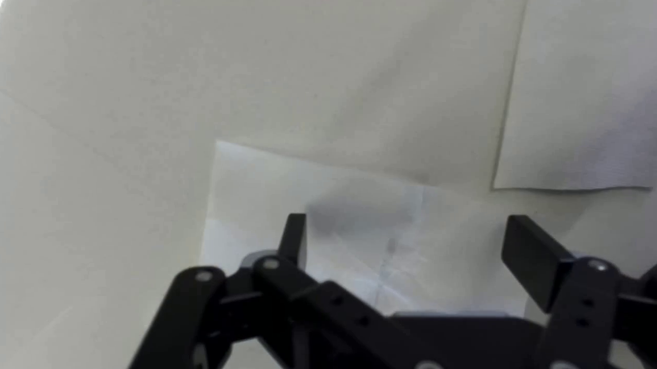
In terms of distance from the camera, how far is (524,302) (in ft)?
0.670

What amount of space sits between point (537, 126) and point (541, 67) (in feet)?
0.083

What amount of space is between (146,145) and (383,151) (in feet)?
0.326

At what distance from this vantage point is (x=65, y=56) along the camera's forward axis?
14.1 centimetres

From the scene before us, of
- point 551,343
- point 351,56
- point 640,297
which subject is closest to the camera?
point 551,343

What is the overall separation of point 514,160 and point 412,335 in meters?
0.125

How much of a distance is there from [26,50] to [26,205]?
0.064 metres

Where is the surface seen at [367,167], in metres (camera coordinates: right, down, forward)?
(0.017, -0.007, 0.169)

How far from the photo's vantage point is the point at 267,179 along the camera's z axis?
16.7 centimetres

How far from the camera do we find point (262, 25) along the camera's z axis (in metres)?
0.143

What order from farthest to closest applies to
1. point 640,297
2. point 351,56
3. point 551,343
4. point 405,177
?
point 405,177
point 351,56
point 640,297
point 551,343

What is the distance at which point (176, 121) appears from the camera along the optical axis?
6.06 inches

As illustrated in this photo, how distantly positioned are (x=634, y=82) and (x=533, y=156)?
51 mm

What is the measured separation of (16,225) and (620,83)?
26.7 centimetres

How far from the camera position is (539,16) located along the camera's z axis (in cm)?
15.1

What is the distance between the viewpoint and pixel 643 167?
7.16 inches

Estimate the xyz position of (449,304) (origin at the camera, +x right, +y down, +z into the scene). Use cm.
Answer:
(6.3, 6.3, 19.9)

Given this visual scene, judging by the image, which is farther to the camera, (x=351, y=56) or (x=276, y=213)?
(x=276, y=213)

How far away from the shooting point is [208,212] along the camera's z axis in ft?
0.559

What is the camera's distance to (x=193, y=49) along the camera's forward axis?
0.144m

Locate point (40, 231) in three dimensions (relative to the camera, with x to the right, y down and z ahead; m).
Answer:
(-0.125, 0.021, 0.166)

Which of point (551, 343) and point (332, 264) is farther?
point (332, 264)

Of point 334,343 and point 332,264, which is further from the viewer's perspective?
point 332,264
